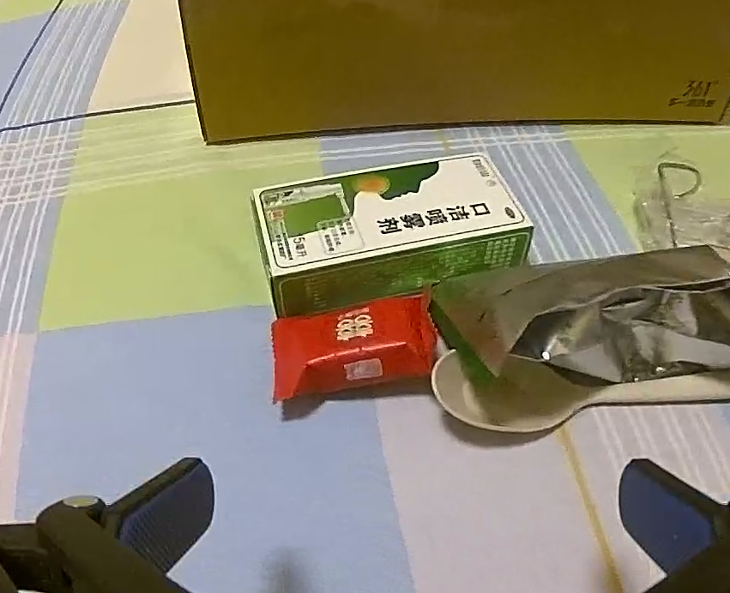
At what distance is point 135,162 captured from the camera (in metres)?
0.332

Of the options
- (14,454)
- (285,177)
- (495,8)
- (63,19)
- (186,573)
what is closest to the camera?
(186,573)

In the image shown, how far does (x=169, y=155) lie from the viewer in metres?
0.335

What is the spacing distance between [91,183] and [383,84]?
6.48 inches

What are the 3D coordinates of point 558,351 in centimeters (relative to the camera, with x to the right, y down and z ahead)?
(6.4, 1.8, 20.4)

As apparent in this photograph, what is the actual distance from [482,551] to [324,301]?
115mm

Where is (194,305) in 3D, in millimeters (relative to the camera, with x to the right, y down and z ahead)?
(-74, 4, 272)

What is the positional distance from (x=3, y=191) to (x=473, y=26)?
271 mm

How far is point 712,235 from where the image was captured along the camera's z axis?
0.280 meters

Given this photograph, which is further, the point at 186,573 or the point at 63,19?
the point at 63,19

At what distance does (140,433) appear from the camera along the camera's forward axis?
23.3cm

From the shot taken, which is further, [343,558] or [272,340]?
[272,340]

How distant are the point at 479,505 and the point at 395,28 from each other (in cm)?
21.9

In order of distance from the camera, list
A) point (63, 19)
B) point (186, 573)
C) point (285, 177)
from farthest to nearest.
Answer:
point (63, 19), point (285, 177), point (186, 573)

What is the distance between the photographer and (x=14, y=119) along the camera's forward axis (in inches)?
14.20

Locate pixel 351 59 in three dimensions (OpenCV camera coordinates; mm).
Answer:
(-8, -118, 305)

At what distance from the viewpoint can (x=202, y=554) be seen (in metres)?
0.204

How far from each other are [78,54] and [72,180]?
0.479 feet

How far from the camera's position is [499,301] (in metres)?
0.221

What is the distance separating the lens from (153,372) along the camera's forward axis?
251mm

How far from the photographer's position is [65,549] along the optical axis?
0.248 feet

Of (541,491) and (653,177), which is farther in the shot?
(653,177)

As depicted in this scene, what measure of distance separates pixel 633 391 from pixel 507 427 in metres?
0.058
